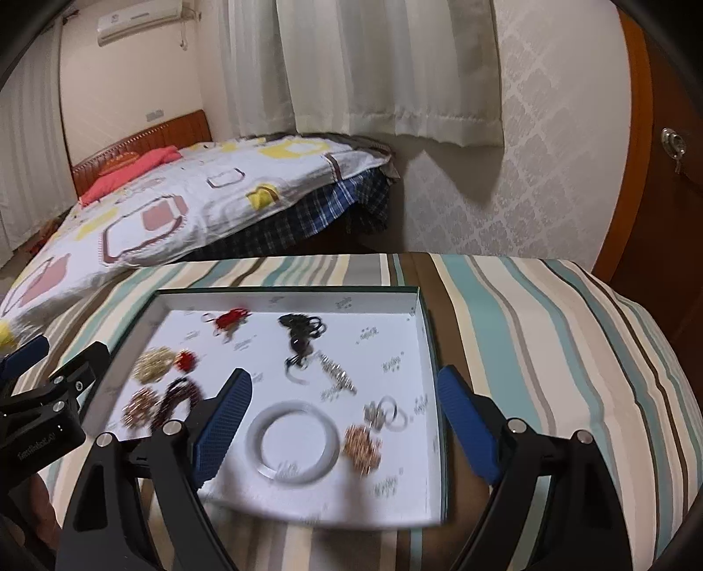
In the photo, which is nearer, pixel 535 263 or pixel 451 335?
pixel 451 335

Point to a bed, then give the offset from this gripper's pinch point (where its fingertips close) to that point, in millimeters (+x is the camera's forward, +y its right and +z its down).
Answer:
(185,198), offset (492, -443, -324)

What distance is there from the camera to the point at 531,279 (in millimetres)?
336

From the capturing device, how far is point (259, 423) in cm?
19.8

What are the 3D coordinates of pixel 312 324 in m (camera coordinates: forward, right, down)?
(0.281, -0.032, 0.025)

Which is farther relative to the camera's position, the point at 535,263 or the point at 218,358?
the point at 535,263

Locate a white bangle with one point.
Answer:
(297, 444)

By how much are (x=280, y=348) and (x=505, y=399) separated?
22.0cm

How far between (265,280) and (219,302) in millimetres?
70

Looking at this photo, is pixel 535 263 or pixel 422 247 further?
pixel 422 247

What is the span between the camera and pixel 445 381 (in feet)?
0.354

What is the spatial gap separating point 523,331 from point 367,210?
82.1 cm

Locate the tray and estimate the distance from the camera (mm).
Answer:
(422,325), 243 mm

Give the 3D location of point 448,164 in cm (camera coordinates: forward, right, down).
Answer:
(69.2, 31.8, -41.0)

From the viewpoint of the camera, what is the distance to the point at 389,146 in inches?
31.84

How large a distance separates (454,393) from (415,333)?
168 mm

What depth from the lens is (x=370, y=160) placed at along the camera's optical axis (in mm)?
786

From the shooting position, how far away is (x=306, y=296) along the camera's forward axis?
28.3cm

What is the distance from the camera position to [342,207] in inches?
29.06

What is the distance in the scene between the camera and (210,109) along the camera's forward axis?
179.2 cm
